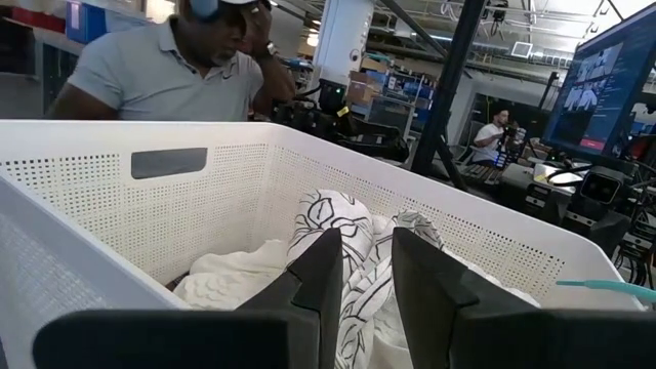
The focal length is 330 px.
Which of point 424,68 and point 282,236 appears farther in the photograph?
point 424,68

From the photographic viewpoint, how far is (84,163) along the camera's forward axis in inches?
9.77

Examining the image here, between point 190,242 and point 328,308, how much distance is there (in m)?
0.34

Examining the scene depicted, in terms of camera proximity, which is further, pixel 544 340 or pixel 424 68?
pixel 424 68

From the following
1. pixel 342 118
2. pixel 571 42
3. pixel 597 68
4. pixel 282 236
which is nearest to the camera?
pixel 282 236

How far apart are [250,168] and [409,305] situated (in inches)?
13.93

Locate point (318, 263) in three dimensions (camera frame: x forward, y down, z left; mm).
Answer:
(77, 18, 3)

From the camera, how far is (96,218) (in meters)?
0.27

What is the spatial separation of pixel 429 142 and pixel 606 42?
3.590 ft

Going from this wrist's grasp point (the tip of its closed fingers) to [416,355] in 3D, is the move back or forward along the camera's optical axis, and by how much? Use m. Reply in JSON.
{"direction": "back", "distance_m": 0.027}

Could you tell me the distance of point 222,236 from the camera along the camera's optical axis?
0.41 metres

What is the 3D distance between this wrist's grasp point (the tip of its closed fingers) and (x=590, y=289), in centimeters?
23.5

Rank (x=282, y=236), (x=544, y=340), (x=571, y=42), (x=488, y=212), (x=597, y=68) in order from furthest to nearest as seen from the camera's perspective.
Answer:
(x=571, y=42)
(x=597, y=68)
(x=282, y=236)
(x=488, y=212)
(x=544, y=340)

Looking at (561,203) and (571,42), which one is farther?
(571,42)

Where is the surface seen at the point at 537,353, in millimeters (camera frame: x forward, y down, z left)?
(41, 21, -26)

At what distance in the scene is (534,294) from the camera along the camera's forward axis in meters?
0.30

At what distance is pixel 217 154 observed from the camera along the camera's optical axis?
36.6 cm

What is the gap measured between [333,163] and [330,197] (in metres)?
0.11

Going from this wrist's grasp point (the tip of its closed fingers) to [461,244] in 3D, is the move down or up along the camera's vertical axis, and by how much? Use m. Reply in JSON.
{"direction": "down", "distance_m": 0.040}

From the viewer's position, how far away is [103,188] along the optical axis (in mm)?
266

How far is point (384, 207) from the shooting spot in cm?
36.2

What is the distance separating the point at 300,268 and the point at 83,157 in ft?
0.83

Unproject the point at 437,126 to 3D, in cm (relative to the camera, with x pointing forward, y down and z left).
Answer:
(74.7, -13.3, -23.8)

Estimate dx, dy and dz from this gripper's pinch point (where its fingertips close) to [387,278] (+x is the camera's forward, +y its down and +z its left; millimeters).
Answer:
(124, 47, -29)

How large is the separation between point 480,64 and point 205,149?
209.38 inches

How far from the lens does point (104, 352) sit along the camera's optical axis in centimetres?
3.6

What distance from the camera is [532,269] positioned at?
11.87 inches
